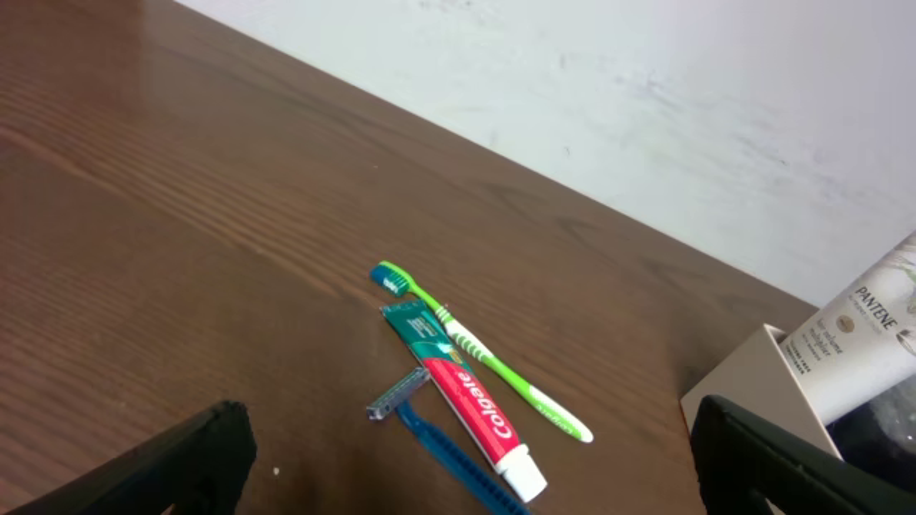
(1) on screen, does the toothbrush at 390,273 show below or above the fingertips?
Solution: Above.
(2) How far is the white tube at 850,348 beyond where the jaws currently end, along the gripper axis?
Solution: Around 13.8 centimetres.
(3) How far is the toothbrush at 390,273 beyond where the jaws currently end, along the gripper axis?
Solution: Around 22.4 centimetres.
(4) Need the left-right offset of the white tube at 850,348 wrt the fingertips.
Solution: Right by 21.7 centimetres.
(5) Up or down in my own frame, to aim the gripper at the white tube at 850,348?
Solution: Down.
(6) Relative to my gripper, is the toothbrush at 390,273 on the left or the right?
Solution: Left.
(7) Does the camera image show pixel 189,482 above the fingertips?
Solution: No.
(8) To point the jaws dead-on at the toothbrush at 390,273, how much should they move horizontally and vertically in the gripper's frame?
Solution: Left by 5.1 centimetres / down by 8.4 centimetres.
